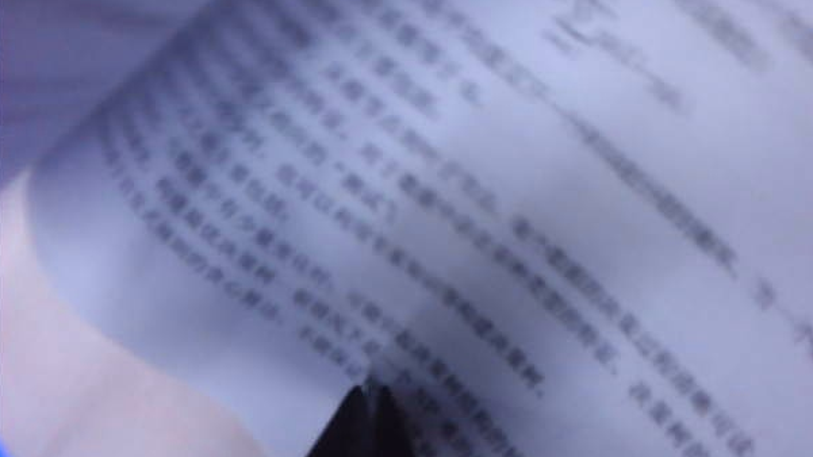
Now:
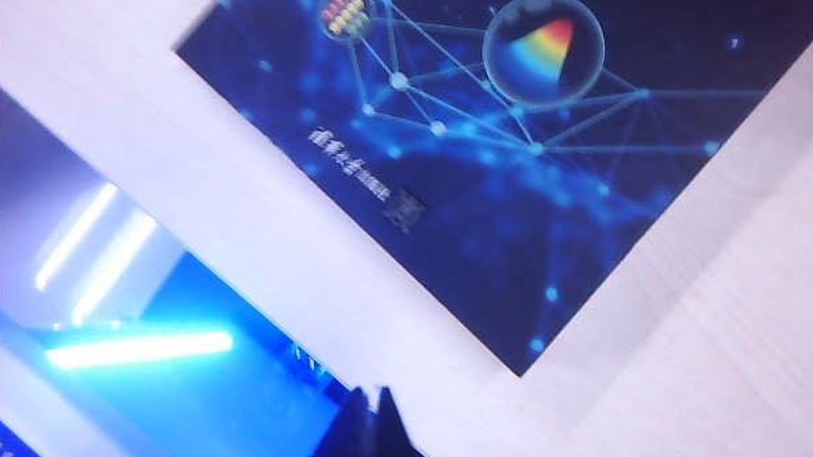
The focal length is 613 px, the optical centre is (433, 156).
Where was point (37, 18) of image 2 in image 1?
out of view
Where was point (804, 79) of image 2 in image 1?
out of view
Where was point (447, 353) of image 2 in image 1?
out of view
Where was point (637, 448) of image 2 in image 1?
out of view
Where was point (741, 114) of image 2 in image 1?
out of view
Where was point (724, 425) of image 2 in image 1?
out of view
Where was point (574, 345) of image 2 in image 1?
out of view
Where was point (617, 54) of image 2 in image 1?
out of view
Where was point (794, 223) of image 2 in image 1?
out of view
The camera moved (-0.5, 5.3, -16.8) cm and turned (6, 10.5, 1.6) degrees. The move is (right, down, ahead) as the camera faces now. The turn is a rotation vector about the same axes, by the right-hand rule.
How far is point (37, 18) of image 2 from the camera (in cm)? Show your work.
In image 1: out of view, so can't triangulate
Depth ≈ 30.1 cm
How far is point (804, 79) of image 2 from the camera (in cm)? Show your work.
In image 1: out of view, so can't triangulate
Depth ≈ 25.4 cm
